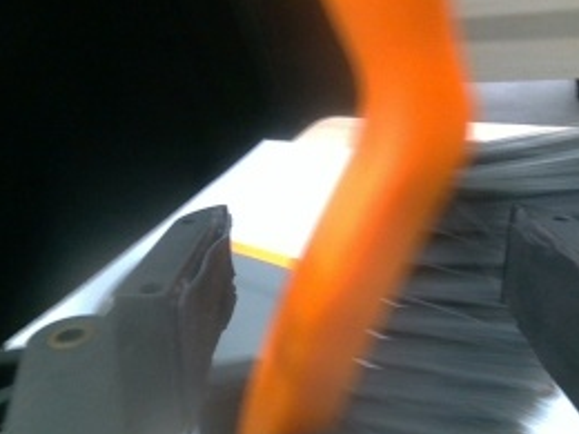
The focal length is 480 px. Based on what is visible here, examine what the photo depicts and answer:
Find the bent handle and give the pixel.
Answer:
[377,165]

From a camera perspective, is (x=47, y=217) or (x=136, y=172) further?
(x=136, y=172)

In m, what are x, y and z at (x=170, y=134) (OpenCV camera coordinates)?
(-0.240, -0.169, 1.002)

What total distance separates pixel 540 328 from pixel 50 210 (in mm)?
840

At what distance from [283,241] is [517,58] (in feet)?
4.193

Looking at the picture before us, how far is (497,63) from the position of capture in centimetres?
141.5

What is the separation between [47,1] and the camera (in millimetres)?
800

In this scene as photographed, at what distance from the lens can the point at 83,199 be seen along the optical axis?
850 mm

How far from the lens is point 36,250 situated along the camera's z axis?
793 mm

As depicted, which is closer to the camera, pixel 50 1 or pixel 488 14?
pixel 50 1

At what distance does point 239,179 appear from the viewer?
0.518 metres

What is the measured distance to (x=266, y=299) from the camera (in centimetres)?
34.3

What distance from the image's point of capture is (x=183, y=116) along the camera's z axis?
103.0 centimetres

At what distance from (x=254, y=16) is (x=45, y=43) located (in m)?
0.522

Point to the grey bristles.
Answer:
(477, 310)

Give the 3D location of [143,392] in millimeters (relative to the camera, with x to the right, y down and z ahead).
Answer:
(-20, 24, 69)

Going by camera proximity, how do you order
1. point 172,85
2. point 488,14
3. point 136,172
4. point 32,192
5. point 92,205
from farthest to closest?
point 488,14 > point 172,85 > point 136,172 > point 92,205 > point 32,192

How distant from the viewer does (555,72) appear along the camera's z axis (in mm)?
1322

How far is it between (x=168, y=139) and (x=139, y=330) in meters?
0.967
